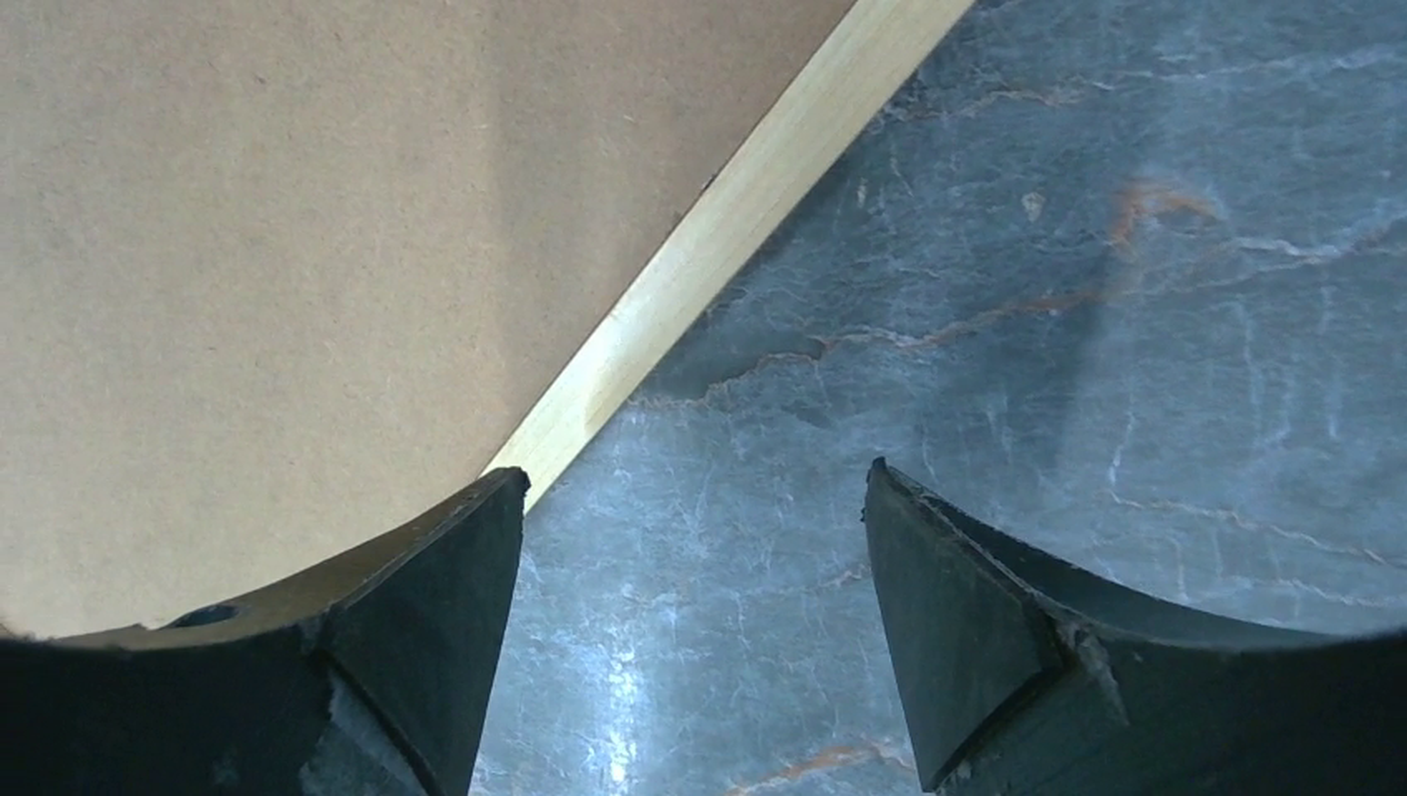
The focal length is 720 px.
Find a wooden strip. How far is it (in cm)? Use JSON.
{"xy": [886, 33], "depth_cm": 13.6}
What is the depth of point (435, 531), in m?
0.10
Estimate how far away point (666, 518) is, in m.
0.19
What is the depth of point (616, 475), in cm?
19.0
